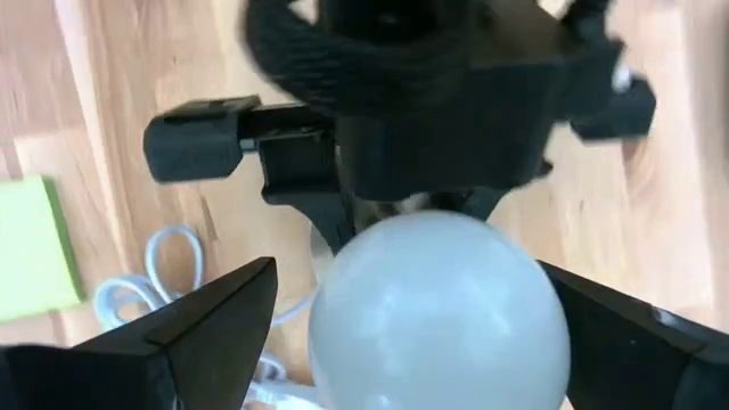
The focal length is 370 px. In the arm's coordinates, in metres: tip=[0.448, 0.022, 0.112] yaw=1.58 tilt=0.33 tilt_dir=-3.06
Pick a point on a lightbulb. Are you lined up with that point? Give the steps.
Lightbulb: pixel (439, 335)
Going straight down, the gripper lands at: (403, 270)
Error right in the picture ≈ 0.005 m
Error up in the picture ≈ -0.005 m
Picture right, in the arm's axes = (cos(yaw), sin(yaw)) = (cos(1.58), sin(1.58)) = (-0.009, 1.000)
Picture up, in the arm's axes = (-sin(yaw), cos(yaw)) = (-1.000, -0.009)
Move = error right × picture right + error up × picture up = 0.005 × (-0.009, 1.000) + (-0.005) × (-1.000, -0.009) = (0.005, 0.005) m
New position = tip + move = (0.448, 0.022) + (0.005, 0.005) = (0.453, 0.027) m
Length of the move = √(0.005² + 0.005²) = 0.007 m
Lined up (within 0.02 m)? 0.007 < 0.02, so yes
